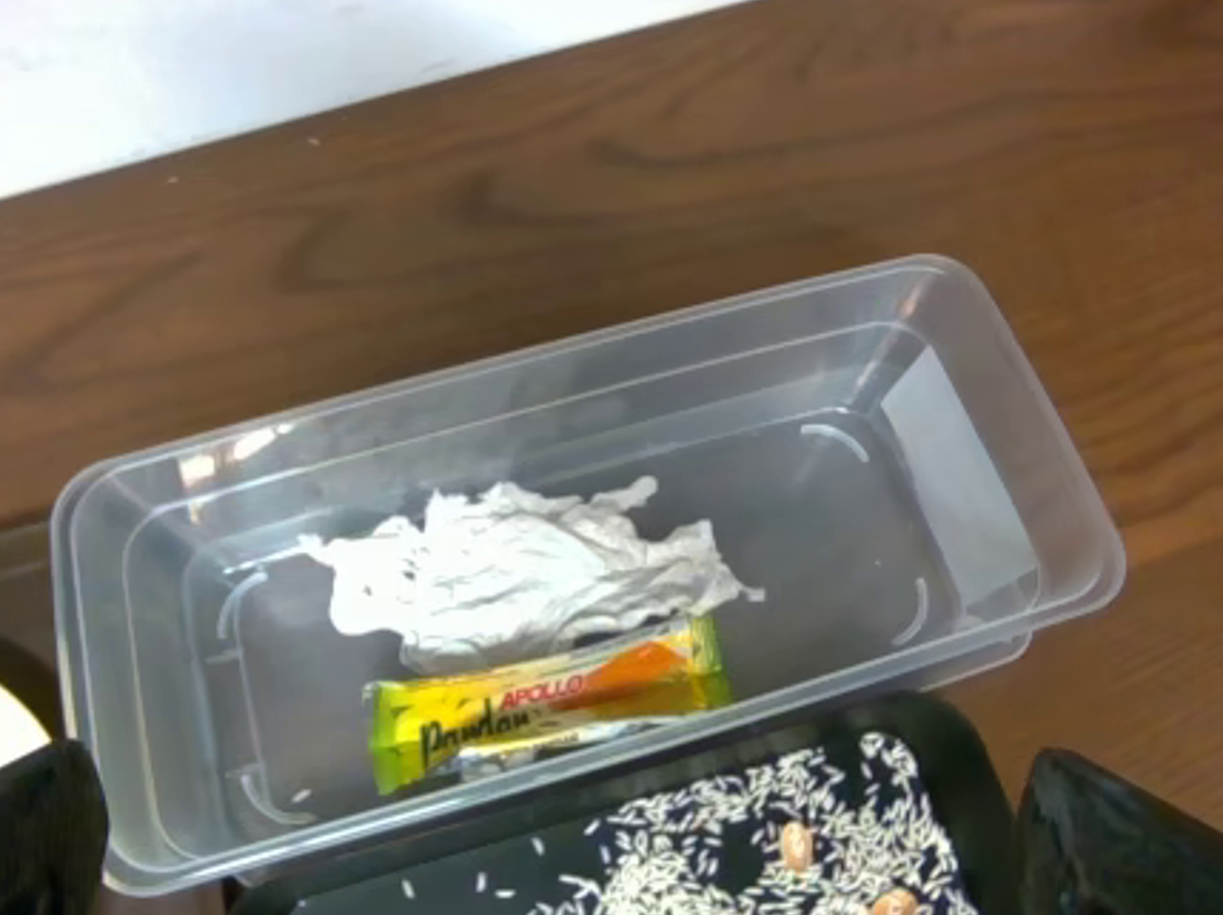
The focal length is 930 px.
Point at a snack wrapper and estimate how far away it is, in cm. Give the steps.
Pixel: (463, 722)
Edge pixels: (373, 739), (718, 663)
Apparent span = √((718 - 373)² + (739 - 663)²) = 353 px
Actual span ≈ 13.3 cm
Distance from the camera = focal length × actual span / apparent span = 930 × 13.3 / 353 = 35.0 cm
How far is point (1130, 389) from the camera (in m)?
0.431
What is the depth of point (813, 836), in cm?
35.1
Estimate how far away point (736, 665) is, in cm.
37.2
